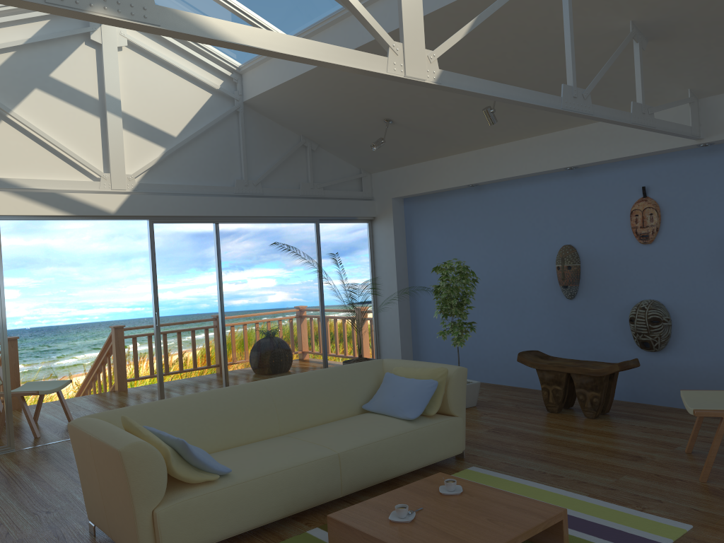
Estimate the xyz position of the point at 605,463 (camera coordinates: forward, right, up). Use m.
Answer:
(4.13, 1.60, -1.26)

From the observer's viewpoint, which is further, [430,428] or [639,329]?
[639,329]

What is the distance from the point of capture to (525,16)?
4491 mm

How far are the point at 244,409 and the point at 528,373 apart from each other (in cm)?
360

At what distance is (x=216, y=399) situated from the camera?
3.94 meters

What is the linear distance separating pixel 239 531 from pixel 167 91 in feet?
15.2

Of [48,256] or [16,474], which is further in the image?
[48,256]

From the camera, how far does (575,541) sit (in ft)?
9.88

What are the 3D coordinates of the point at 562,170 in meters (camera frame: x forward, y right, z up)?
(6.12, 1.96, 0.98)

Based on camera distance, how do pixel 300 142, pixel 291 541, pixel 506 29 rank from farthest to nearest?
1. pixel 300 142
2. pixel 506 29
3. pixel 291 541

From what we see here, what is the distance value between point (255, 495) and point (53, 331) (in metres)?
9.82

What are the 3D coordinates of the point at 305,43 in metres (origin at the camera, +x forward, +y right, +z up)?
(2.51, -0.23, 0.91)

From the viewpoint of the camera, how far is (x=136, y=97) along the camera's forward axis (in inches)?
241

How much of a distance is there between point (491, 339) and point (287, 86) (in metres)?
3.45

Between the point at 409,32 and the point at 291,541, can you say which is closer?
the point at 409,32

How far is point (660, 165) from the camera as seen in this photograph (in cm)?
543

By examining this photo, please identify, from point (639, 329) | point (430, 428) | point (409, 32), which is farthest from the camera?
point (639, 329)

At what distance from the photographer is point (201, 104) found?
6.56 meters

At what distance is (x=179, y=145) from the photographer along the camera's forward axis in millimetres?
6326

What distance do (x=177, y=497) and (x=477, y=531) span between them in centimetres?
143

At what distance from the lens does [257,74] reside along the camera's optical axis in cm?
657

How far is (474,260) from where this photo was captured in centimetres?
704

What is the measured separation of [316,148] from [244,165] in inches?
40.3
